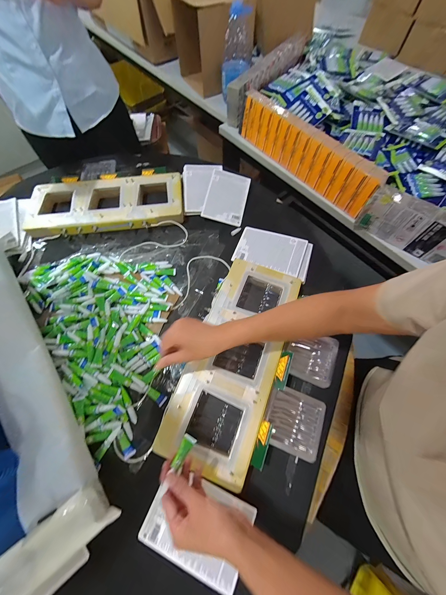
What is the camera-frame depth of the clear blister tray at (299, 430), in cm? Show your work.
Edge pixels: (303, 393), (285, 452)
Physical size across the view ≈ 11.6 cm
Size in the image = √((303 - 285)² + (452 - 393)²) = 62 px
Focal length ≈ 230 px
Distance from the camera = focal length · physical size / size in the image = 230 · 11.6 / 62 = 43.0 cm
